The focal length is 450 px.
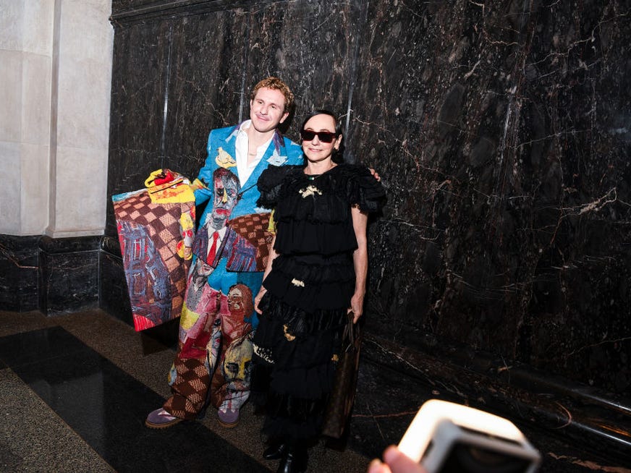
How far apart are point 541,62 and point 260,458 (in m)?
2.61

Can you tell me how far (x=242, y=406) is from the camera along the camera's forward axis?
3.08m

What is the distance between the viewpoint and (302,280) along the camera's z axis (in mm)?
2305

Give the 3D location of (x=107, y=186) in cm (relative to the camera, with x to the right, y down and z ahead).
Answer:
(-217, -52, 470)

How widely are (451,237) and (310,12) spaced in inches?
69.6

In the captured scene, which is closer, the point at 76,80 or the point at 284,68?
the point at 284,68

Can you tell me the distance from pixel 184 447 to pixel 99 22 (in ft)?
13.0

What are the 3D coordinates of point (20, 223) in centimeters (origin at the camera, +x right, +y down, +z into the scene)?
(-287, -12, 441)

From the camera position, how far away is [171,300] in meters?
2.90

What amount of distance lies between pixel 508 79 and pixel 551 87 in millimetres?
210

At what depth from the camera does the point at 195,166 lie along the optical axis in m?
3.73

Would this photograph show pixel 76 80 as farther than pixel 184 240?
Yes

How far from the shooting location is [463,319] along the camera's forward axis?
2445 millimetres

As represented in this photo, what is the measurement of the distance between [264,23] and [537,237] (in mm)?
2378

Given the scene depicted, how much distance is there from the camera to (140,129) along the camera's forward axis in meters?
4.25

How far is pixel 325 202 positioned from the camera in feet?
7.38

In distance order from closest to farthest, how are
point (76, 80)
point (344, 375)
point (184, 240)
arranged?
point (344, 375) < point (184, 240) < point (76, 80)

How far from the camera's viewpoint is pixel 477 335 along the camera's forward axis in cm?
241

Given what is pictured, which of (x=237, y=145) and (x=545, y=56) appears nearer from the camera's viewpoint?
(x=545, y=56)

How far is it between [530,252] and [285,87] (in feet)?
5.33

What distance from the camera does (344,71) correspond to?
2.82 meters

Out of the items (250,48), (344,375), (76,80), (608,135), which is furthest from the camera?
(76,80)

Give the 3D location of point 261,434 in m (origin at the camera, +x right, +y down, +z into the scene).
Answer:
(-0.34, 1.25, 2.83)
